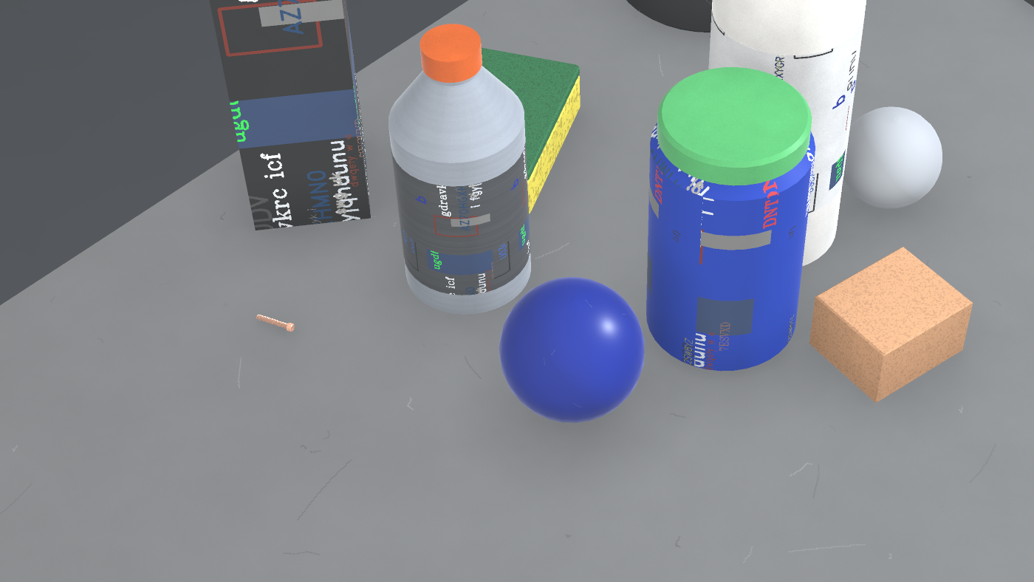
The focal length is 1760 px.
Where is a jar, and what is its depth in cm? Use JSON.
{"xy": [727, 217], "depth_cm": 83.1}
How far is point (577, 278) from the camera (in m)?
0.875
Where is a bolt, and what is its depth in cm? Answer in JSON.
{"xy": [276, 323], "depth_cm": 94.9}
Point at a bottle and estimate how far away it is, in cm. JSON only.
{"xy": [461, 178], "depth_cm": 88.1}
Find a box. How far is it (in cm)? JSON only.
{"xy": [889, 323], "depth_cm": 88.6}
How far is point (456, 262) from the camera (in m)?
0.924
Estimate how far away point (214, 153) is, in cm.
215.7
